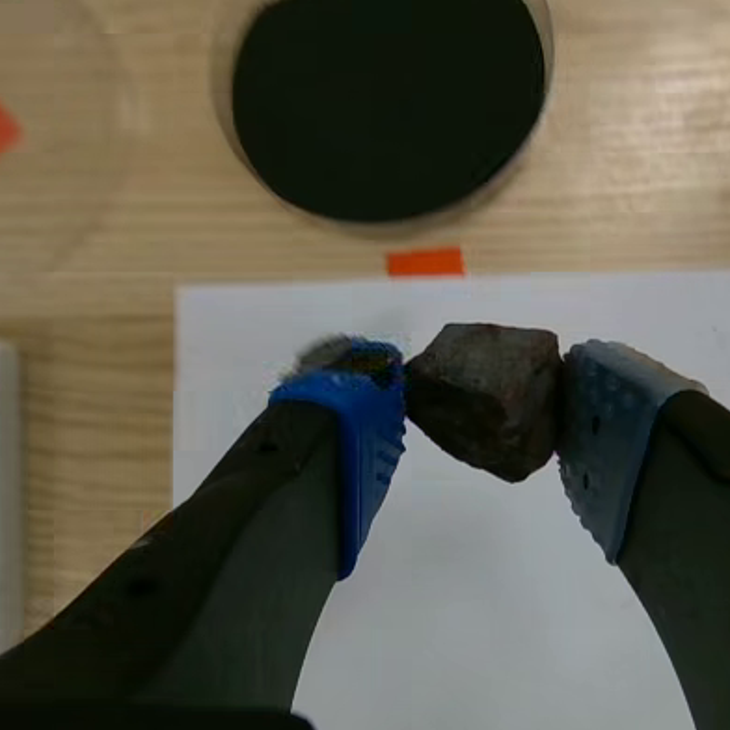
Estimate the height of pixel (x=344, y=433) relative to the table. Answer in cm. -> 8.0
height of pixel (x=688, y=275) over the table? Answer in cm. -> 0.0
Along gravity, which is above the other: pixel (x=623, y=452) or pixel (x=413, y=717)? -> pixel (x=623, y=452)
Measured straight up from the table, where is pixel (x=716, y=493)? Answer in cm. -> 9.6
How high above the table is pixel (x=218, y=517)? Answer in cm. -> 10.6
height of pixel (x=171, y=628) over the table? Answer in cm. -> 12.0
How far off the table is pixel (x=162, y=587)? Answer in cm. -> 11.5
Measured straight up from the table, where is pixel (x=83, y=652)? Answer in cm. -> 12.2
